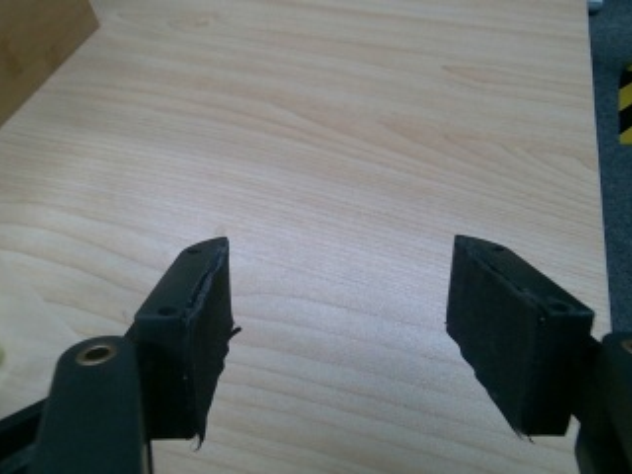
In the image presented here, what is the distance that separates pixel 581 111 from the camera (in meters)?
0.228

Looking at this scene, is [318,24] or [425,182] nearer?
[425,182]

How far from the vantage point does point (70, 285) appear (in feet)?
0.581

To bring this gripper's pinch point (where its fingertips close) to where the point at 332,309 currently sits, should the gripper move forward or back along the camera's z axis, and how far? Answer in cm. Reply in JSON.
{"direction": "forward", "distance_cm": 5.8}

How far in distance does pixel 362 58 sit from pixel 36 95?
7.55 inches

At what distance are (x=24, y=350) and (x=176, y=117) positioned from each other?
0.440 feet

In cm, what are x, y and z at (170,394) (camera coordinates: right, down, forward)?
(-2.4, 2.6, 7.1)

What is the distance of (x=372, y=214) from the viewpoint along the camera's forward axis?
195 mm

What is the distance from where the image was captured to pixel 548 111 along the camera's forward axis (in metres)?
0.229

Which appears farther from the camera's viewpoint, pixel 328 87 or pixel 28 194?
pixel 328 87

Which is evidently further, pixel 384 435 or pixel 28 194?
pixel 28 194

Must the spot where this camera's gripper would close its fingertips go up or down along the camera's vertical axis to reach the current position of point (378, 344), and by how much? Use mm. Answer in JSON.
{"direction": "down", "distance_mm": 34}

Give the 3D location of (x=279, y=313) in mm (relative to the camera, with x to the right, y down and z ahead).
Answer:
(-15, 30, 170)

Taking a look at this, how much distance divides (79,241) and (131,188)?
0.034 meters

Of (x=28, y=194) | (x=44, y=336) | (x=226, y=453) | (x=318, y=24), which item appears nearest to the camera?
(x=226, y=453)

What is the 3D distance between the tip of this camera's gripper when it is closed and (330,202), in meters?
0.089

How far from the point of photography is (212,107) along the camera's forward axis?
0.235 meters

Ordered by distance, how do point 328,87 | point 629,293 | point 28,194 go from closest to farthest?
1. point 28,194
2. point 328,87
3. point 629,293

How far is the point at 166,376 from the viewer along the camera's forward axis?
0.230 feet

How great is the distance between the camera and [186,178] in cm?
20.7

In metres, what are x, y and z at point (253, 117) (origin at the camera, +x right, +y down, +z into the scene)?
(-0.033, -0.064, 0.230)

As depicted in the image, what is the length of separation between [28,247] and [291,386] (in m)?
0.133

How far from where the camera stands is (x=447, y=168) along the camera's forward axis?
209 mm

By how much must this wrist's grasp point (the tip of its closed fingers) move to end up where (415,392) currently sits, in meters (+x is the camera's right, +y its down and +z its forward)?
(0.030, 0.049, 0.041)

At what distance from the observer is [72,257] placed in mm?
184

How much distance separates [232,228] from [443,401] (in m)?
0.110
